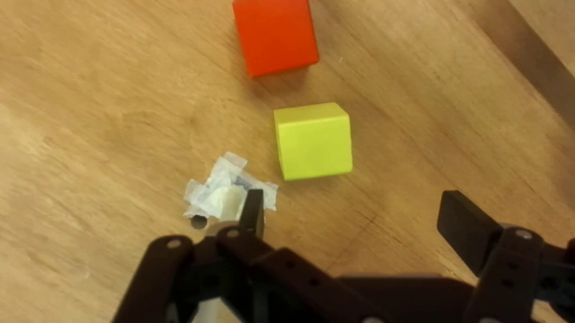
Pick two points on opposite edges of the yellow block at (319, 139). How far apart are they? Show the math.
True size: about 3.5 cm
Edges: (277, 145), (350, 136)
Size in the image = sqrt((350 - 277)^2 + (145 - 136)^2) = 74 px
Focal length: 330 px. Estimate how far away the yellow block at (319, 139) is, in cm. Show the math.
Depth = focal length * true size / size in the image = 330 * 3.5 / 74 = 15.6 cm
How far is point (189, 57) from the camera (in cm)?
16.8
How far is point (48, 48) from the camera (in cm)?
16.0
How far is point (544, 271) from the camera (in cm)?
11.1
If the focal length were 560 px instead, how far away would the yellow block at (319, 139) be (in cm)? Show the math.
Depth = focal length * true size / size in the image = 560 * 3.5 / 74 = 26.5 cm
